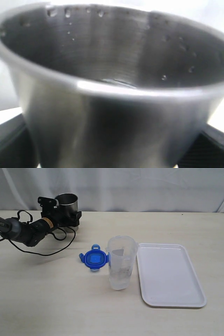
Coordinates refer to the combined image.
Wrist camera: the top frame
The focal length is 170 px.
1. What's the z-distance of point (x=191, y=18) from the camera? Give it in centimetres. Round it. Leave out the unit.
29
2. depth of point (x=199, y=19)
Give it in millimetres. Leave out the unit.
303
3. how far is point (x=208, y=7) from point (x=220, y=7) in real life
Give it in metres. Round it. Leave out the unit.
0.03
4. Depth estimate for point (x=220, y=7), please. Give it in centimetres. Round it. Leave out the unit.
31
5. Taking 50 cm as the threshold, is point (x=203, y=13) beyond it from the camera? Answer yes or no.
no
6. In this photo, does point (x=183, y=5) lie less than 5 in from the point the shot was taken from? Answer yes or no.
no
